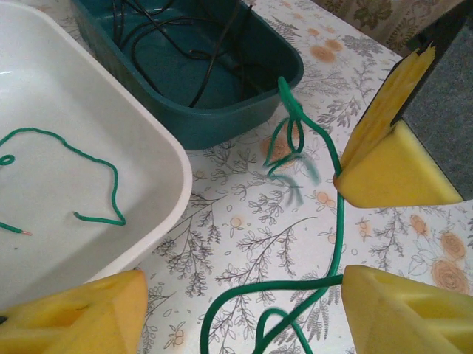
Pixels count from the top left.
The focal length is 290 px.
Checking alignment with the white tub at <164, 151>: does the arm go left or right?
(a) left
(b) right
a
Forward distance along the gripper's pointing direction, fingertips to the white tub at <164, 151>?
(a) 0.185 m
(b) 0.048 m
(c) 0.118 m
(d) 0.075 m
c
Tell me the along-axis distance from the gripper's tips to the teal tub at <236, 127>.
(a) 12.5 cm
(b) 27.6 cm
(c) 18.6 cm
c
